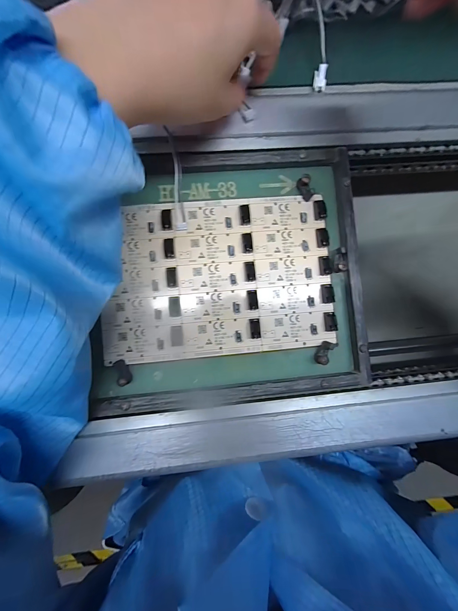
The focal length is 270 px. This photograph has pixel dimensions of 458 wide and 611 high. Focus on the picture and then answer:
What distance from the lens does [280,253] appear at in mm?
232

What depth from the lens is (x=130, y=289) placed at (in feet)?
0.73

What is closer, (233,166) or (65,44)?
(65,44)

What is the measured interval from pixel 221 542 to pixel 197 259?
8.39 inches

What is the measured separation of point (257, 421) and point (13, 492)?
0.16m

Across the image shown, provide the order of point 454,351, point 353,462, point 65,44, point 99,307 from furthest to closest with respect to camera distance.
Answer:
point 454,351 → point 353,462 → point 99,307 → point 65,44

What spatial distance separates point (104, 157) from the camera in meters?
0.11

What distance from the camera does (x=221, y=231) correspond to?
22.9 cm

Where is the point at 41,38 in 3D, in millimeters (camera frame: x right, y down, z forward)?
(-70, -99, 99)

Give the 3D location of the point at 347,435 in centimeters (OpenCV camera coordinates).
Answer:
(9.8, 10.7, 22.0)

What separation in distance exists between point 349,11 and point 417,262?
10.88 inches

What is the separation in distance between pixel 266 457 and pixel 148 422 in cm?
9.9

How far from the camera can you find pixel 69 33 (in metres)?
0.11

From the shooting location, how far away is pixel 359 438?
22.0 centimetres

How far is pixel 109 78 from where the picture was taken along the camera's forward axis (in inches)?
4.59

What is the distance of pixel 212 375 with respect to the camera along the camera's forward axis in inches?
8.91

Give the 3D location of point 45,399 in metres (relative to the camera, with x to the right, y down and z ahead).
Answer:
(-0.097, 0.050, 0.140)

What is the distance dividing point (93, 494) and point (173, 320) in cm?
101.2

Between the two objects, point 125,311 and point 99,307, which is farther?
point 125,311

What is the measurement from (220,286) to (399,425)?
0.19 metres

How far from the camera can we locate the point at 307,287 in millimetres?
233

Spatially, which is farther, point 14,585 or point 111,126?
point 14,585

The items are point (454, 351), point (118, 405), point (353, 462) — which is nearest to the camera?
point (118, 405)
